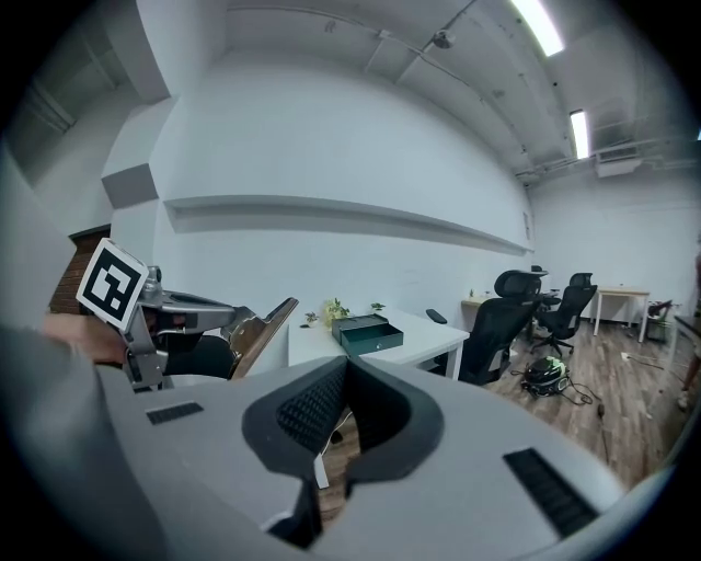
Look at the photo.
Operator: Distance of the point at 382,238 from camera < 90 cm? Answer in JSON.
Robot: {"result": false}
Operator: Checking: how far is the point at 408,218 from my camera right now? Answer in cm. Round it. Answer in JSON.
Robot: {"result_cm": 124}
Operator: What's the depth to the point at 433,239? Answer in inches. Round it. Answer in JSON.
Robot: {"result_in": 55}
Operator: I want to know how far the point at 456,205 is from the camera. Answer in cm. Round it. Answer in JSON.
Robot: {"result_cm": 130}
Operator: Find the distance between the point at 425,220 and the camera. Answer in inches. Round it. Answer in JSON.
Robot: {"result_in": 50}
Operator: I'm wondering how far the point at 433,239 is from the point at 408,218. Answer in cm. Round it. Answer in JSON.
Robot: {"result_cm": 35}
